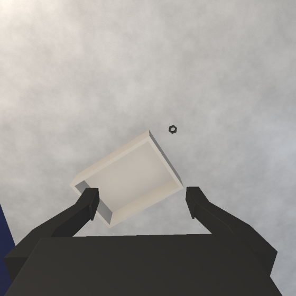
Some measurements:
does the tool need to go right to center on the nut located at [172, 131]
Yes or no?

yes

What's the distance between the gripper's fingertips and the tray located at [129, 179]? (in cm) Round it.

22 centimeters

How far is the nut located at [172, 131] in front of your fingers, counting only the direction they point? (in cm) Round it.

19 centimeters

